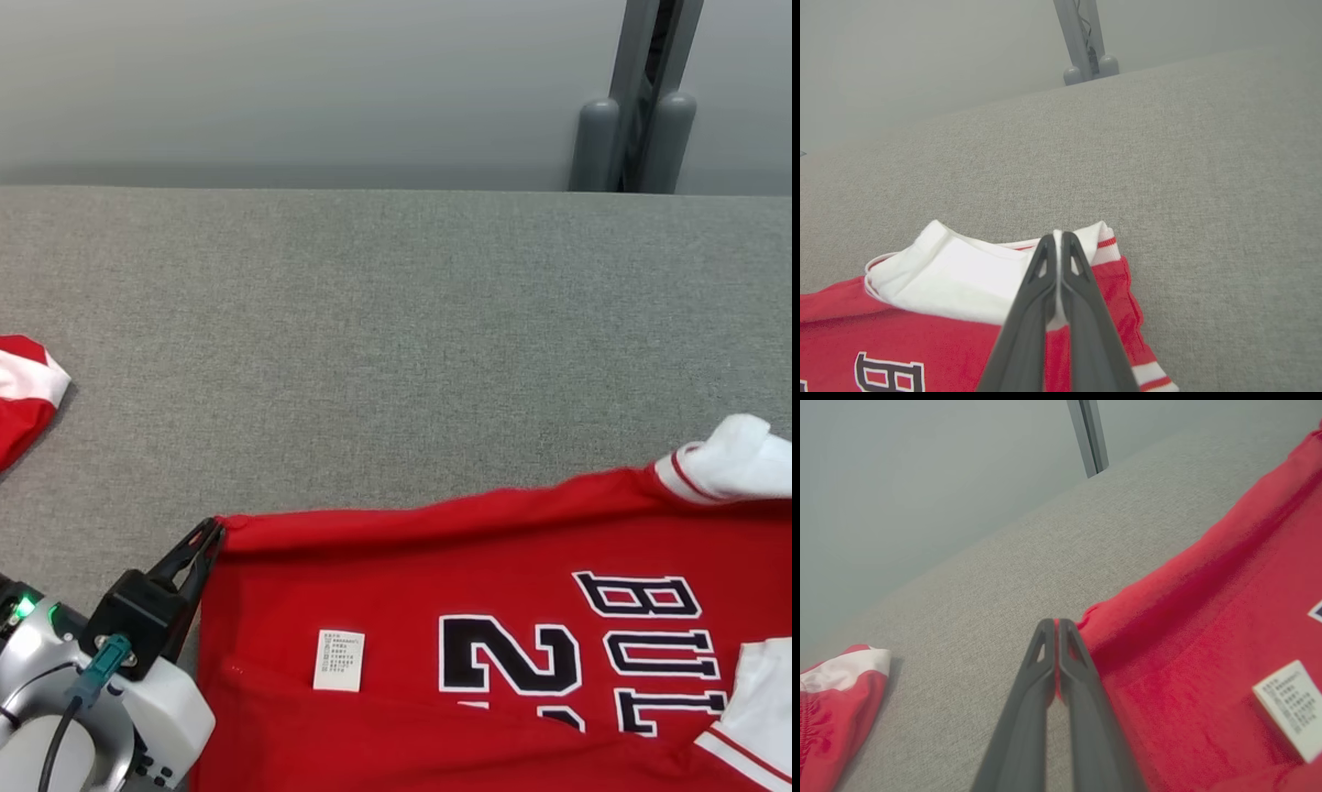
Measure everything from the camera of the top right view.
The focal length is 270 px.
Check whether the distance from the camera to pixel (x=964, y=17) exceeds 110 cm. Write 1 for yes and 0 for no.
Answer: 0
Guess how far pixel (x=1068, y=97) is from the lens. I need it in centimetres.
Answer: About 30.5 cm from the camera.
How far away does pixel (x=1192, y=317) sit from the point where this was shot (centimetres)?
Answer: It's 14.0 cm away.
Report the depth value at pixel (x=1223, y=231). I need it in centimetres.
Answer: The depth is 16.2 cm.
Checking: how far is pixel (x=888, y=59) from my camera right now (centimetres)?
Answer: About 59.4 cm.
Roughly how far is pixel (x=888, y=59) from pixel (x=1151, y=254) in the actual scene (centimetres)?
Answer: Somewhere around 71.4 cm.
